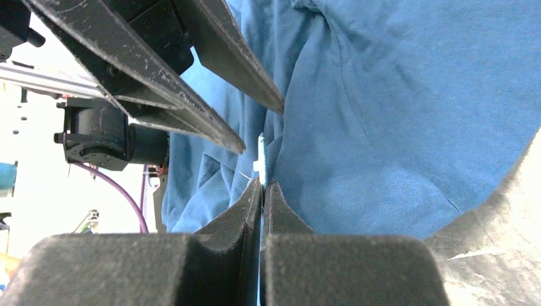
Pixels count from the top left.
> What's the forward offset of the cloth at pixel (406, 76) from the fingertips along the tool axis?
8.5 cm
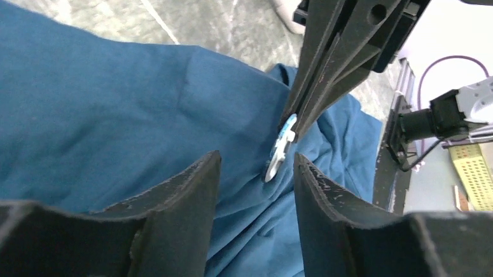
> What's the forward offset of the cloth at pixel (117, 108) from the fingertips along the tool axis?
5.4 cm
